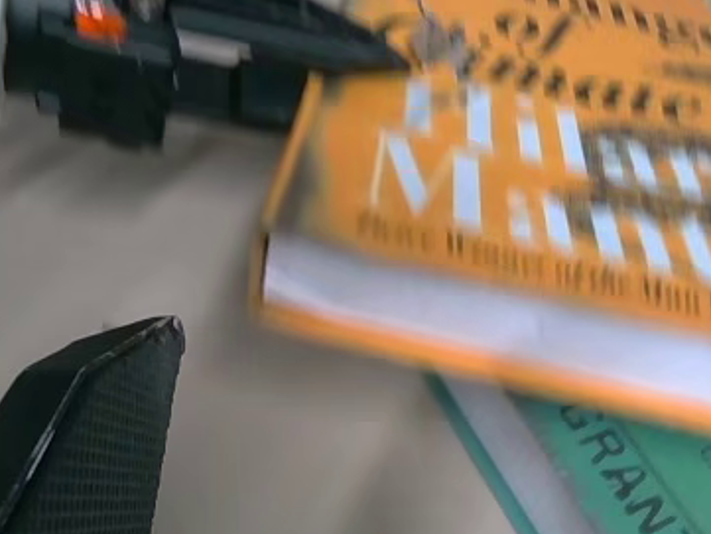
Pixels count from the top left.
Identify the one closer to the camera: point (67, 529) or point (621, 146). Use a full sentence.
Answer:
In the depth comparison of point (67, 529) and point (621, 146), the closer one is point (67, 529).
From the camera, how far is point (680, 312)? Give it in m. Use a full sentence.
Answer:
The range from the camera to point (680, 312) is 0.199 meters.
Which is further off, point (457, 99) or point (471, 337)? Use a full sentence.
Answer:
Given point (457, 99) and point (471, 337), the farther one from the lens is point (457, 99).
Compare point (81, 89) with point (605, 62): which one is closer to the camera? Use a full sentence.
Answer:
Comparing how far point (81, 89) and point (605, 62) are from the camera, the nearer is point (81, 89).
